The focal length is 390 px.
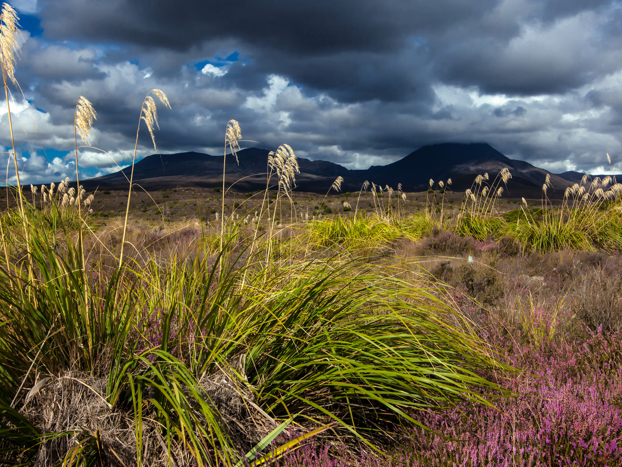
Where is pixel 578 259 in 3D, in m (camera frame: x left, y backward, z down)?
(-4.94, -7.02, 0.47)

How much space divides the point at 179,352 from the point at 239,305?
51cm

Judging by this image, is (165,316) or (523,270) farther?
(523,270)

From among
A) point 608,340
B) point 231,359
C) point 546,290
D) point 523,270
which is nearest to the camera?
point 231,359

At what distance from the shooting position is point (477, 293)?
485 cm

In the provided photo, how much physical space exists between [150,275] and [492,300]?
3.84 m

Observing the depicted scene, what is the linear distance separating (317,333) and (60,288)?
1.43 m

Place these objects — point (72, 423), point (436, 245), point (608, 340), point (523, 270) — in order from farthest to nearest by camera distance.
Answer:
point (436, 245)
point (523, 270)
point (608, 340)
point (72, 423)

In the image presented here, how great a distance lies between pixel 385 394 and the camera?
7.83 ft

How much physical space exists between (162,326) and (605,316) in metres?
3.86

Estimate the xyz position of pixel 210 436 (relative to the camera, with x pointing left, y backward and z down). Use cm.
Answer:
(44, -176, 89)

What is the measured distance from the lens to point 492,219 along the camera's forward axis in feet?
35.5

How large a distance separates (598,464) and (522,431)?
0.33 meters

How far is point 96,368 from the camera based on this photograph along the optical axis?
87.4 inches

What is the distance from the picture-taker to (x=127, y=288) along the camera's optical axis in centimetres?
274

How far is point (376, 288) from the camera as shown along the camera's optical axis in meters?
2.77

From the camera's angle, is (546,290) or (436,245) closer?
(546,290)

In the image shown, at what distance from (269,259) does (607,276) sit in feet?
17.0

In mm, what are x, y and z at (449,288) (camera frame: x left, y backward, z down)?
(-1652, -4590, 653)

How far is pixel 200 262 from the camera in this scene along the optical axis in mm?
3037

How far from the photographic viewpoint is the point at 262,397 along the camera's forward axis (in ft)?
7.36

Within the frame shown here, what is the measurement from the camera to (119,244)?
7838 mm

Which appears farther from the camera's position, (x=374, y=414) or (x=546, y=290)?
(x=546, y=290)
